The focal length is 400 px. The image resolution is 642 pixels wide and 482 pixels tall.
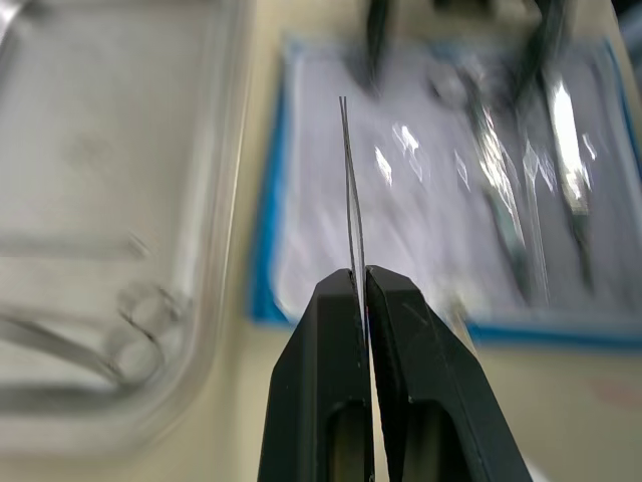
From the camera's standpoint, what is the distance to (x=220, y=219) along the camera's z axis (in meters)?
0.210

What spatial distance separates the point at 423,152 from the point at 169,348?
158 millimetres

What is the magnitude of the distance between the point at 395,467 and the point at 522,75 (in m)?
0.213

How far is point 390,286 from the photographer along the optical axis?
0.265 feet

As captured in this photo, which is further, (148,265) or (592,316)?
(148,265)

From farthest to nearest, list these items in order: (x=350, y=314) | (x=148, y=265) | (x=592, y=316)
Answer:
(x=148, y=265), (x=592, y=316), (x=350, y=314)

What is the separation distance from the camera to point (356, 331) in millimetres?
68

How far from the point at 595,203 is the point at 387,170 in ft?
0.318

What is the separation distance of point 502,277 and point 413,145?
0.260ft

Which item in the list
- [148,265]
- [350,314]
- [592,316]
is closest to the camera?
[350,314]

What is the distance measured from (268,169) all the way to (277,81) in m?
0.057

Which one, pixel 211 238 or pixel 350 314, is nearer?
pixel 350 314

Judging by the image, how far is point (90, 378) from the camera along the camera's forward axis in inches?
7.32

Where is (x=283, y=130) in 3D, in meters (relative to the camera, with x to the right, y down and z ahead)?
(-0.021, -0.060, 0.218)

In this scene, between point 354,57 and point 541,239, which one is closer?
point 541,239

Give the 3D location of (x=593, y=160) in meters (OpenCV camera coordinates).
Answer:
(0.131, -0.038, 0.188)

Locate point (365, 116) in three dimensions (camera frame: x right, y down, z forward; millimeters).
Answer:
(24, -66, 214)

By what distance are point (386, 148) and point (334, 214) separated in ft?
0.150

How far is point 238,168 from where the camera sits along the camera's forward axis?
218 mm

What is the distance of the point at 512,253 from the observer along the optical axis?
0.582 feet

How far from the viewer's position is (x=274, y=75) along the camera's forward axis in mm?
231

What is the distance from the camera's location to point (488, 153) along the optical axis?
0.646 feet

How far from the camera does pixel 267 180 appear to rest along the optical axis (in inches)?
8.24
